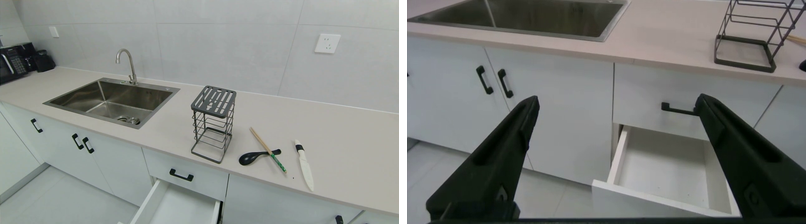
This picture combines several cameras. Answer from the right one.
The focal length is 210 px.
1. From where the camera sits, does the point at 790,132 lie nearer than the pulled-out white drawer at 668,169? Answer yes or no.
Yes
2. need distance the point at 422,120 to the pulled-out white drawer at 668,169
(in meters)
Roughly 1.088 meters.
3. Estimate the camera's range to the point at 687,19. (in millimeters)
Approximately 707 millimeters.
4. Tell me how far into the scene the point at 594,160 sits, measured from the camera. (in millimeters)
792 millimeters or so.
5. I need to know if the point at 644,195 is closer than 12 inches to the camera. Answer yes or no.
No
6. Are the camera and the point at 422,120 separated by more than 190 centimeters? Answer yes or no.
No
